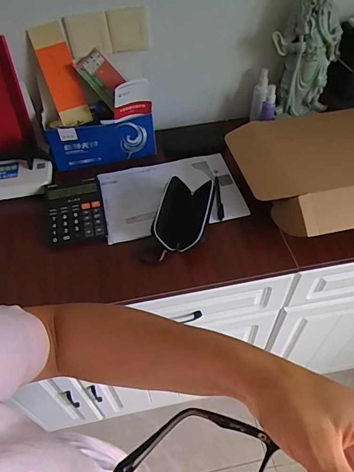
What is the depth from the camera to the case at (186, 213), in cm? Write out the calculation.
Edge pixels: (212, 180), (159, 260)
Physical span across the line of sight ~ 19.6 cm
Span in pixels = sqrt((212 - 159)**2 + (260 - 180)**2) = 96 px
Focal length ~ 370 px
Distance from the camera = focal length * physical span / span in pixels = 370 * 19.6 / 96 = 75.5 cm
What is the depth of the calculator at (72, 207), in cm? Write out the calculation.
Edge pixels: (69, 183), (79, 243)
Physical span across the line of sight ~ 13.0 cm
Span in pixels = sqrt((79 - 69)**2 + (243 - 183)**2) = 61 px
Distance from the camera = focal length * physical span / span in pixels = 370 * 13.0 / 61 = 78.9 cm
